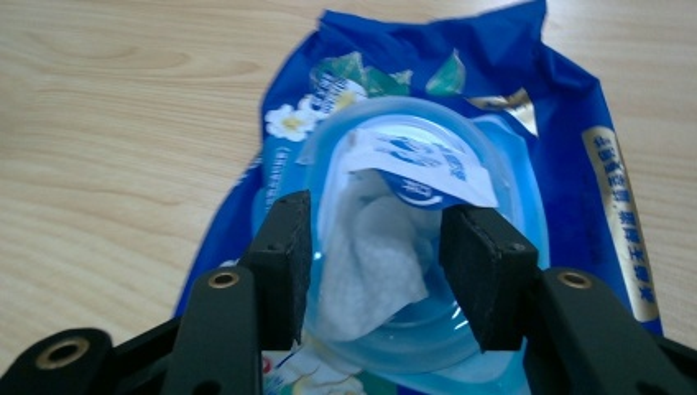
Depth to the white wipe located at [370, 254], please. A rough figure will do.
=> 11 cm
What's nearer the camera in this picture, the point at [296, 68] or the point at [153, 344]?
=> The point at [153, 344]
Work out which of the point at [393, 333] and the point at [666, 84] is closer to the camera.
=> The point at [393, 333]
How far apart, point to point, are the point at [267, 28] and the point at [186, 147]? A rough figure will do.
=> 10 cm
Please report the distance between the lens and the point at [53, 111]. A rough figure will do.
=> 22 cm
